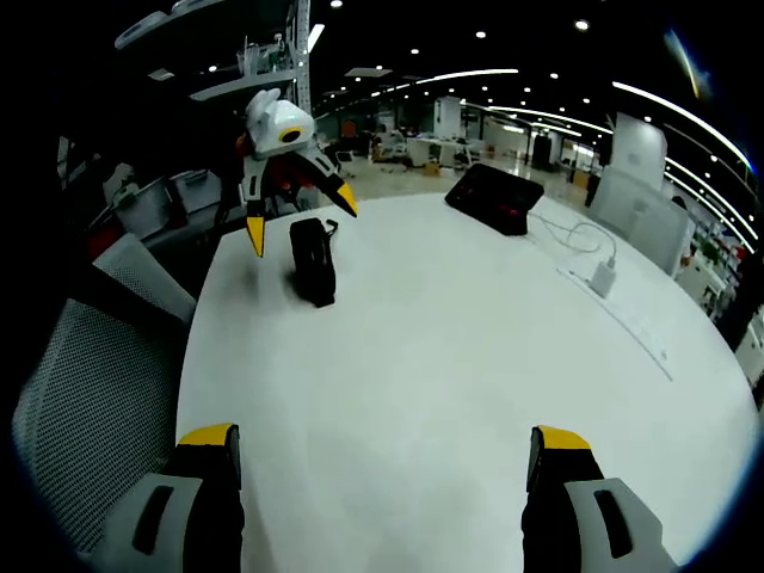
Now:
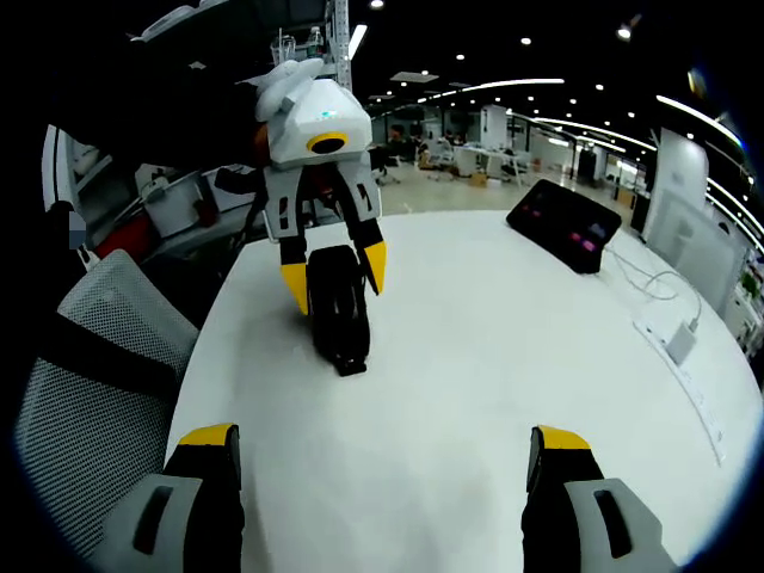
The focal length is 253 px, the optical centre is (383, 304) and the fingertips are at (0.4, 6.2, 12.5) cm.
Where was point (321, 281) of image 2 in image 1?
[299, 239]
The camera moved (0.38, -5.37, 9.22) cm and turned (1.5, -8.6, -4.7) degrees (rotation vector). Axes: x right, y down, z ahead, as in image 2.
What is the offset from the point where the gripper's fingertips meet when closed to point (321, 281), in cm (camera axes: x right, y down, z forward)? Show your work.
Match in image 1: (299, 239)
Lens distortion: too large to triangulate
Estimated depth ≈ 21.1 cm
Right of the camera ≈ -5.3 cm
Down from the camera ≈ -2.0 cm
Offset = (right, down, depth) - fingertips = (-5.3, -2.0, 21.1) - (0.4, 6.2, 12.5) = (-5.7, -8.2, 8.6) cm
Between the fingers? no
